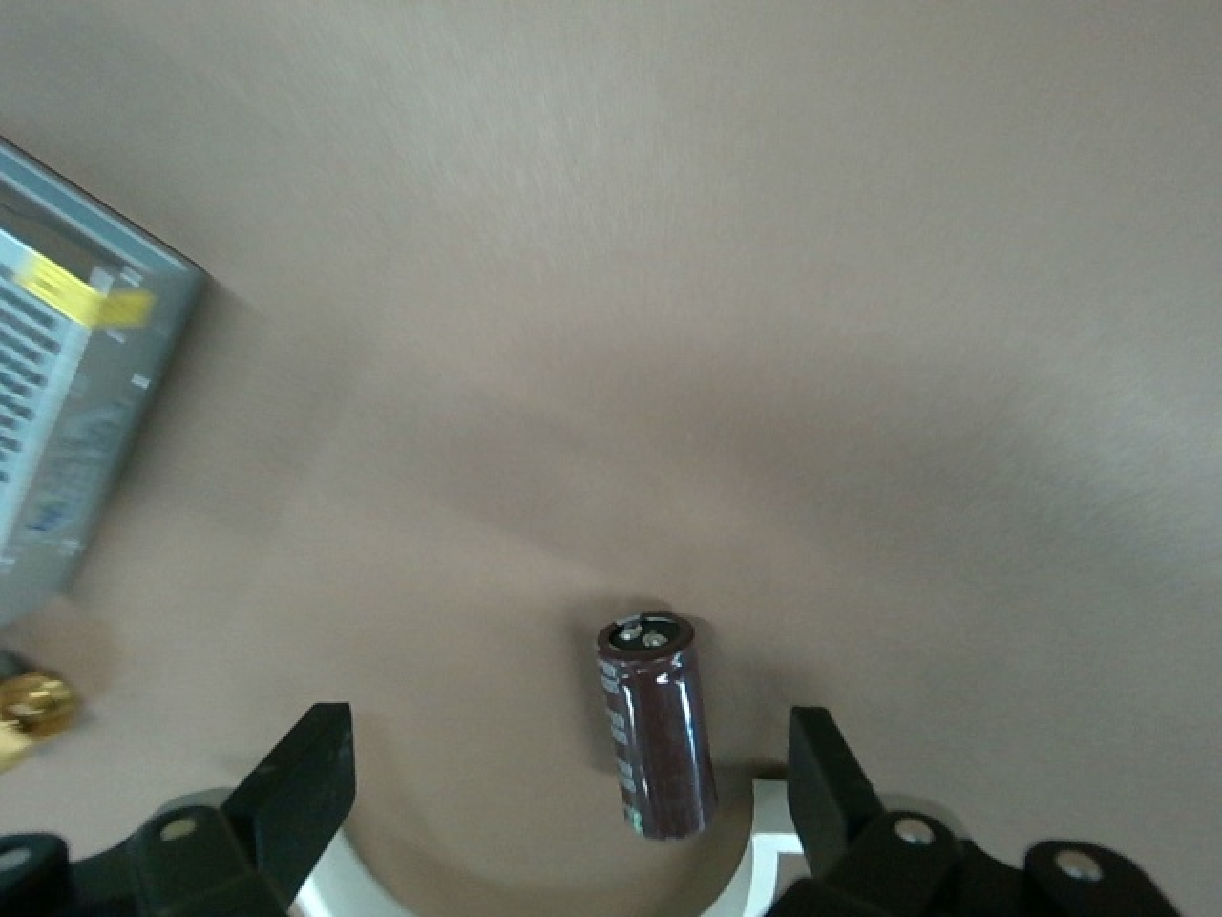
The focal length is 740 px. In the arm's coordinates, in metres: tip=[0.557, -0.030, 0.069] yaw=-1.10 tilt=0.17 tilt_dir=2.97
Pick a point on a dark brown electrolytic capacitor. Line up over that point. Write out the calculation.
Dark brown electrolytic capacitor: pixel (657, 723)
Going straight down, the gripper lands at: (602, 628)
Gap right in the picture ~ 0.016 m
Gap up in the picture ~ -0.023 m
Picture right, in the arm's axes = (cos(yaw), sin(yaw)) = (cos(-1.10), sin(-1.10)) = (0.454, -0.891)
Picture up, in the arm's axes = (-sin(yaw), cos(yaw)) = (0.891, 0.454)
Move = gap right * picture right + gap up * picture up = 0.016 * (0.454, -0.891) + (-0.023) * (0.891, 0.454) = (-0.013, -0.025) m
New position = tip + move = (0.557, -0.030) + (-0.013, -0.025) = (0.544, -0.055) m
Distance to move = sqrt((-0.013)**2 + (-0.025)**2) = 0.028 m
Lined up to begin with (within 0.02 m)? 0.028 >= 0.02, so no
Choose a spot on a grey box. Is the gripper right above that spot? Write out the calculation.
Grey box: pixel (67, 411)
Going straight down, the gripper lands at: (602, 628)
Gap right in the picture ~ -0.143 m
Gap up in the picture ~ 0.070 m
Picture right, in the arm's axes = (cos(yaw), sin(yaw)) = (cos(-1.10), sin(-1.10)) = (0.454, -0.891)
Picture up, in the arm's axes = (-sin(yaw), cos(yaw)) = (0.891, 0.454)
Move = gap right * picture right + gap up * picture up = -0.143 * (0.454, -0.891) + 0.070 * (0.891, 0.454) = (-0.003, 0.159) m
New position = tip + move = (0.557, -0.030) + (-0.003, 0.159) = (0.554, 0.129) m
Distance to move = sqrt((-0.003)**2 + 0.159**2) = 0.159 m
Lined up (within 0.02 m)? 0.159 >= 0.02, so no
